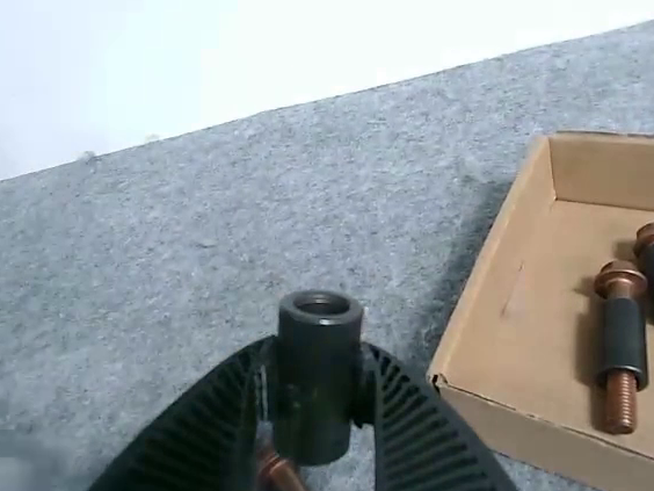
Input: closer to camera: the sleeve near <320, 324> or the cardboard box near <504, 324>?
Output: Going with the sleeve.
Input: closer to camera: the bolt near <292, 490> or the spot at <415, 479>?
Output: Going with the spot at <415, 479>.
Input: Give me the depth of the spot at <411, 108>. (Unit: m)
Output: The camera is 0.394 metres from the spot at <411, 108>.
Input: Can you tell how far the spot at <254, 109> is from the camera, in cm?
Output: About 45.5 centimetres.
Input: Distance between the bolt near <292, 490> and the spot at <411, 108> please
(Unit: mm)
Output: I get 289 millimetres.
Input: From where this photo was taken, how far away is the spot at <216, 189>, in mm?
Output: 384 millimetres, roughly.
